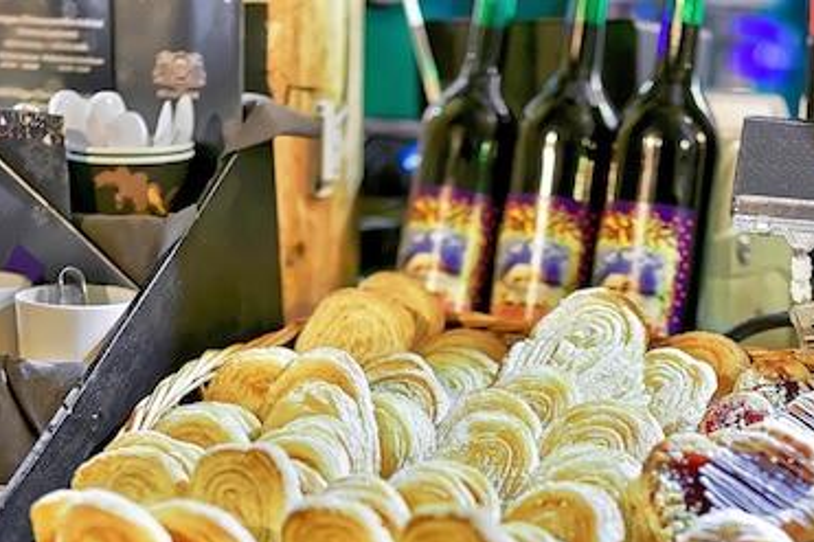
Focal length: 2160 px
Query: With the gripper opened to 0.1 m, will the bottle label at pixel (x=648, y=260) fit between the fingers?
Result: yes
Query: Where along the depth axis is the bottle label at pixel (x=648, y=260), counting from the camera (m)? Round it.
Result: Roughly 1.5 m from the viewpoint.
